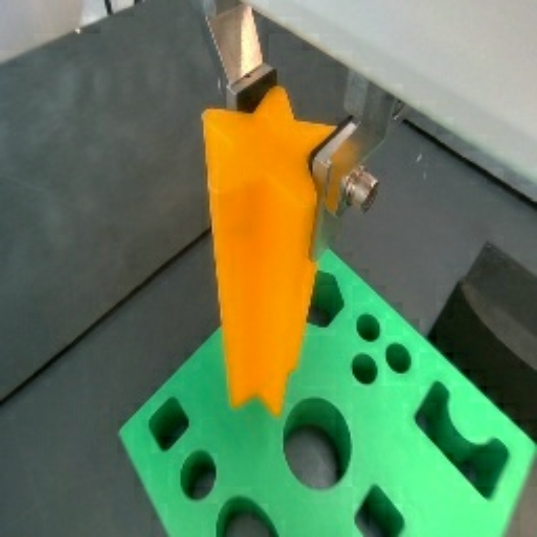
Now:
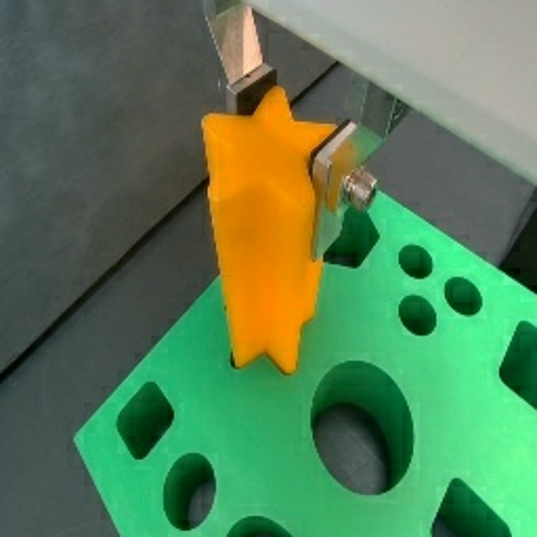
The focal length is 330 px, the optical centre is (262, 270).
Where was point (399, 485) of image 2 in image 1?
[337, 485]
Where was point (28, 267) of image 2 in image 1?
[77, 283]
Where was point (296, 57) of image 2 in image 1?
hidden
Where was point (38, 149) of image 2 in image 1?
[92, 193]
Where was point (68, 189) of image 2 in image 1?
[110, 225]
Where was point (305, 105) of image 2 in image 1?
hidden
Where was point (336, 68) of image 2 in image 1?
hidden
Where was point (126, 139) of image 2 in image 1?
[158, 188]
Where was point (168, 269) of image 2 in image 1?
[183, 297]
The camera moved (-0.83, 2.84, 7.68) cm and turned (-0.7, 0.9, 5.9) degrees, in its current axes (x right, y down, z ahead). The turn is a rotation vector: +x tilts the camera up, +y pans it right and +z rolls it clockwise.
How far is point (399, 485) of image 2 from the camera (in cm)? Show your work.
In image 1: (337, 485)
Lens distortion: small, but non-square pixels can throw off triangulation
Depth: about 15.9 cm
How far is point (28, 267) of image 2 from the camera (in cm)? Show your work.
In image 1: (77, 283)
Lens distortion: small
Corrected for the turn = (77, 283) rotated by (0.7, -0.9, -5.9) degrees = (72, 298)
Disparity in x = 72 - 28 = 44 px
Pixels from centre = 72 - 262 = -190 px
Depth = (focal length * move right - pixels from centre * move ahead) / disparity = (330 * (-0.83) - (-190) * 7.68) / 44 = (-273.9 - (-1459.2)) / 44 = 1185.3 / 44 = 26.9 cm
